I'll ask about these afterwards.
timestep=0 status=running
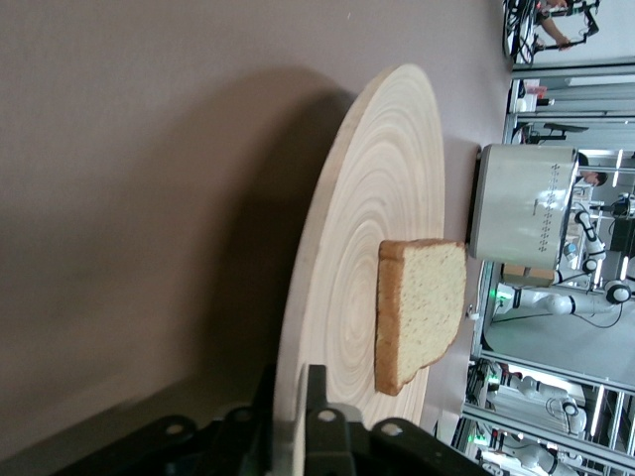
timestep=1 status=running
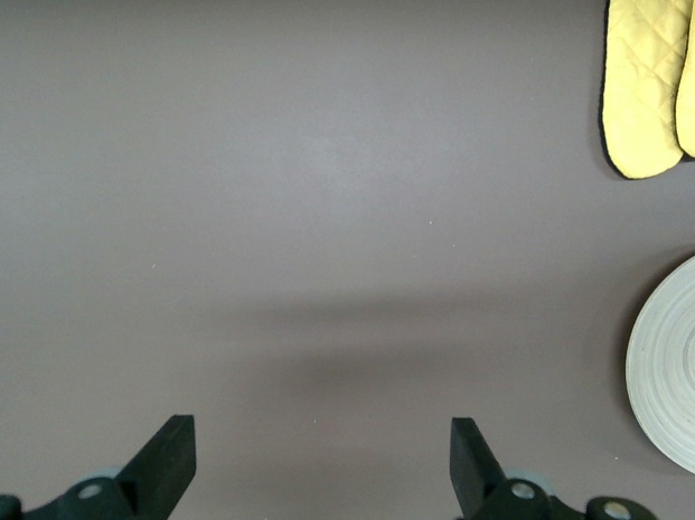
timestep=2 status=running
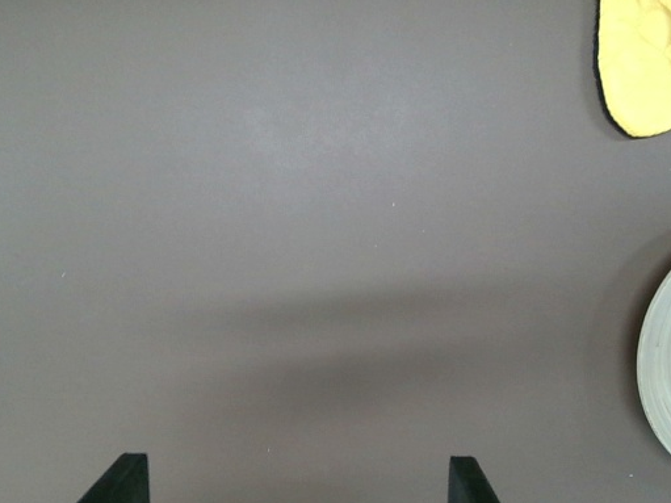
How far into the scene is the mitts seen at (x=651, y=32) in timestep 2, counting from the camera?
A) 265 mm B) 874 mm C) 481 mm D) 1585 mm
C
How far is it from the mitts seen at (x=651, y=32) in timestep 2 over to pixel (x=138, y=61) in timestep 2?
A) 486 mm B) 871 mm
A
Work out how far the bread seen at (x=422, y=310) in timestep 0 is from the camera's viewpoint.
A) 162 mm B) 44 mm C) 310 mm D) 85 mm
C
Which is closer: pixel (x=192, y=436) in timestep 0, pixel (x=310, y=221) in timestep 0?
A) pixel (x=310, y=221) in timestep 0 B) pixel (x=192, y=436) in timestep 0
B
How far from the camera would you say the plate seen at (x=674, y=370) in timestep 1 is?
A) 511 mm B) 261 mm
A
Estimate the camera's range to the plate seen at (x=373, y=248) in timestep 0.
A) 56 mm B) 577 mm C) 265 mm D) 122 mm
C
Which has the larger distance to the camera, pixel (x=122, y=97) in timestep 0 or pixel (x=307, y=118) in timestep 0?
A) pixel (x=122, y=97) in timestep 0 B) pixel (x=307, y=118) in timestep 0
B
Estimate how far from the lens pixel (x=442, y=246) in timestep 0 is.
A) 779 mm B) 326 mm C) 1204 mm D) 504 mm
B
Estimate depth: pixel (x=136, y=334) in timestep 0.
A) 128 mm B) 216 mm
A
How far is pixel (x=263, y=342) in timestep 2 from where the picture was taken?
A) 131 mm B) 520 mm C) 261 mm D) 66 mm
B
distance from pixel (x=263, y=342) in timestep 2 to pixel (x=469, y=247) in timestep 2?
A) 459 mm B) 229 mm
B
